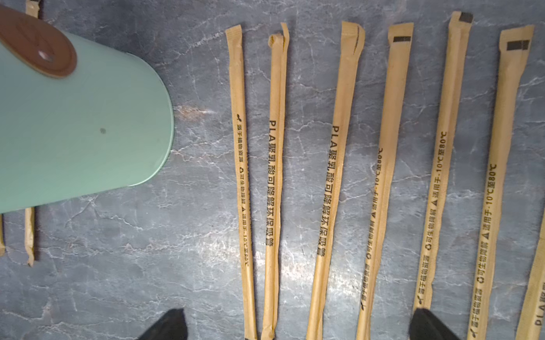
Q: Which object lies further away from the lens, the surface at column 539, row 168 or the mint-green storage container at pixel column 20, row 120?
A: The surface at column 539, row 168.
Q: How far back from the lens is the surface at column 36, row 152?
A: About 14 cm.
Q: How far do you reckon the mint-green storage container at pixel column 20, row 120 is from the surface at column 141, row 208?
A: About 13 cm.
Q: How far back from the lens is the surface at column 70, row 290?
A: About 28 cm.
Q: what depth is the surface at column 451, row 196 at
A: About 16 cm.
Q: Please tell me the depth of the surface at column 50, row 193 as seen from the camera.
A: About 16 cm.
